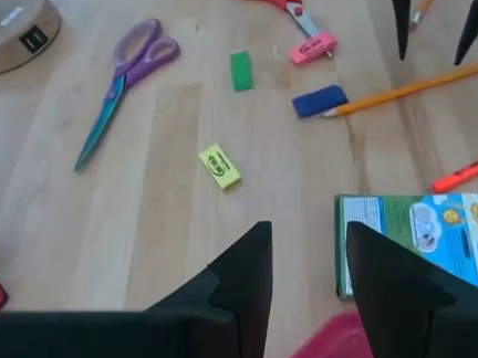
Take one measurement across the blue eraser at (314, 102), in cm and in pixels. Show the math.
Actual size ≈ 4.7 cm
Endpoints: (295, 109), (343, 93)
Size in pixels = √((343 − 295)² + (109 − 93)²) = 51 px
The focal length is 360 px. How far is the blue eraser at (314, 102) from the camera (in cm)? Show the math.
Distance from the camera = focal length × actual size / size in pixels = 360 × 4.7 / 51 = 33.2 cm
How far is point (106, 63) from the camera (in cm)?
41.4
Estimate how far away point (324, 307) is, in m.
0.248
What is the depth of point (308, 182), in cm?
29.8
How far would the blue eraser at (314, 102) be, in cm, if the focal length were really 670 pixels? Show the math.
Distance from the camera = focal length × actual size / size in pixels = 670 × 4.7 / 51 = 61.7 cm
